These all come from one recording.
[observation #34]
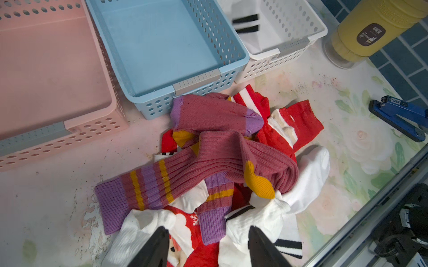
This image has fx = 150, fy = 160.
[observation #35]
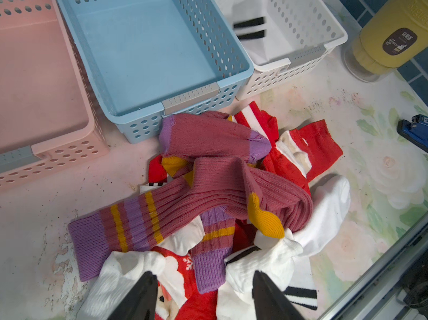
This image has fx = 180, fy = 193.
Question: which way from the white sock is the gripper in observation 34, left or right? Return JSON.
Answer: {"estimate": "left"}

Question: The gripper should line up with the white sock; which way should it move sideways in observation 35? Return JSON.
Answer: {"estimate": "right"}

